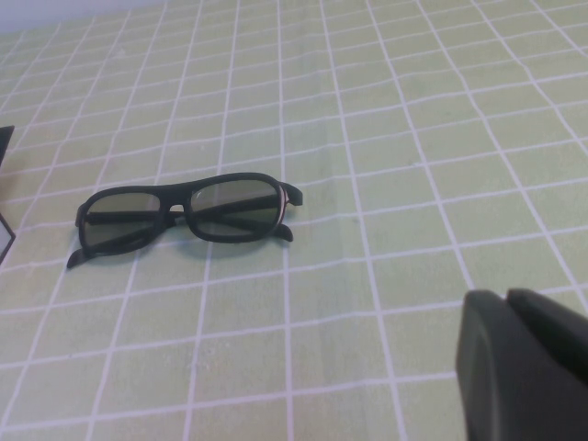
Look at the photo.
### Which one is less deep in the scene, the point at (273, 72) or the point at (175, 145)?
The point at (175, 145)

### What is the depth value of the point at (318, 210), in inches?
Approx. 14.1in

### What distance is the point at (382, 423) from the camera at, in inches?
Approx. 9.6in

